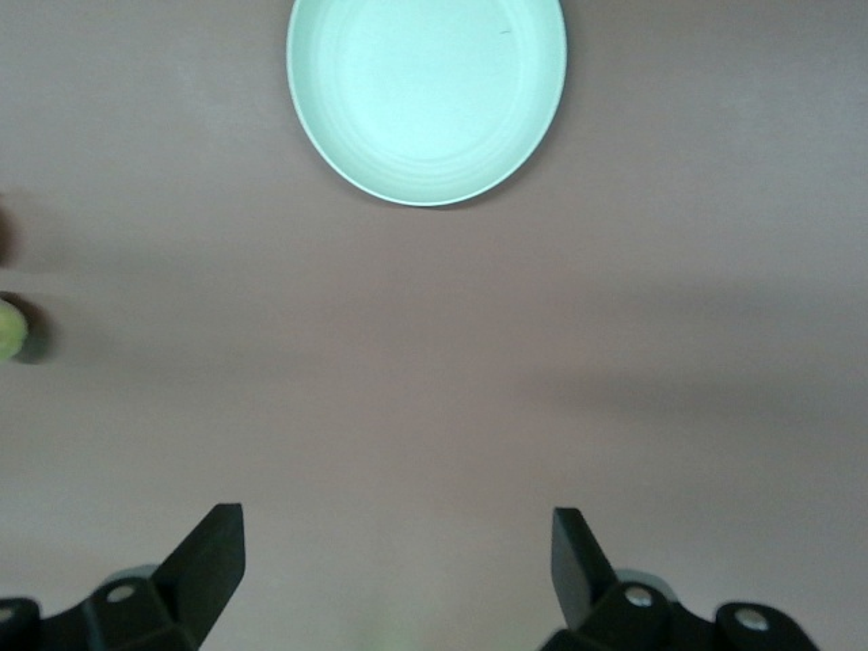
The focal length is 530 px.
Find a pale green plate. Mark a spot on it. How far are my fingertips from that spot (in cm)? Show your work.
Where the fingertips would meet: pixel (402, 518), depth ≈ 16.4 cm
Pale green plate: pixel (426, 101), depth ≈ 44.9 cm
Forward = object depth - fingertip depth = 44.9 - 16.4 = 28.5 cm
Right of the fingertips ≈ 0.1 cm
Down from the fingertips ≈ -25.4 cm
Total distance = √(forward² + right² + down²) = √(28.5² + 0.1² + (-25.4)²) = 38.2 cm
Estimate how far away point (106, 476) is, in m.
0.597
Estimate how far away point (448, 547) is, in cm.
57.4
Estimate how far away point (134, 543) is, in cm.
61.9
